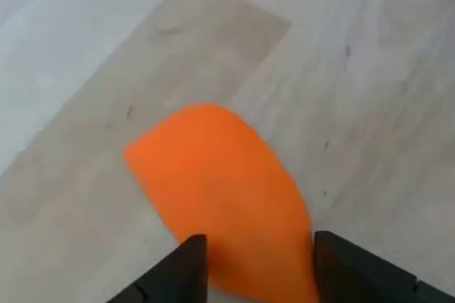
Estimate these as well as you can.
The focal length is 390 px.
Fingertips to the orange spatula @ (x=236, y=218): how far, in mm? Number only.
10

